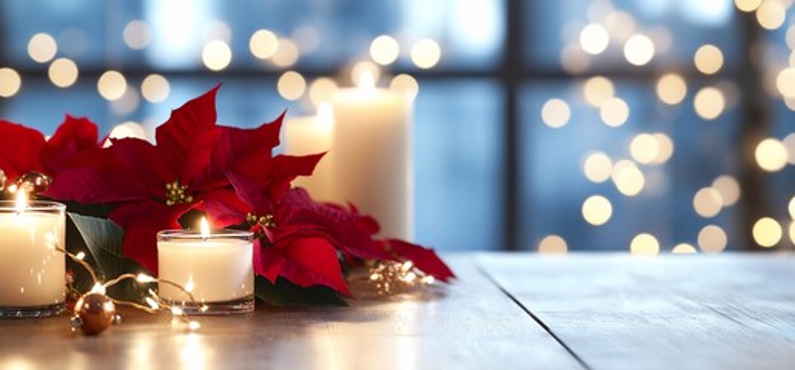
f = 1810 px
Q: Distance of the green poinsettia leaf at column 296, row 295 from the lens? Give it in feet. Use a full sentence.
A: Along the camera's viewing axis, the green poinsettia leaf at column 296, row 295 is 4.2 feet out.
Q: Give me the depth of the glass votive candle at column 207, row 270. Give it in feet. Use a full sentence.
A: The z-distance from the camera to the glass votive candle at column 207, row 270 is 4.0 feet.
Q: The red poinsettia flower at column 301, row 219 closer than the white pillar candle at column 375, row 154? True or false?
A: true
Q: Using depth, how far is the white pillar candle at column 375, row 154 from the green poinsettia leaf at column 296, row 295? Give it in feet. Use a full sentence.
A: Measured in 3D, the distance from the white pillar candle at column 375, row 154 to the green poinsettia leaf at column 296, row 295 is 0.9 feet.
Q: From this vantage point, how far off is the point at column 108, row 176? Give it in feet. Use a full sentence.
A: In camera coordinates, the point at column 108, row 176 has a depth of 4.2 feet.
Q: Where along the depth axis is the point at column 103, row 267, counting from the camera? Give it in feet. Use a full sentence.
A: The z-distance from the camera to the point at column 103, row 267 is 4.1 feet.
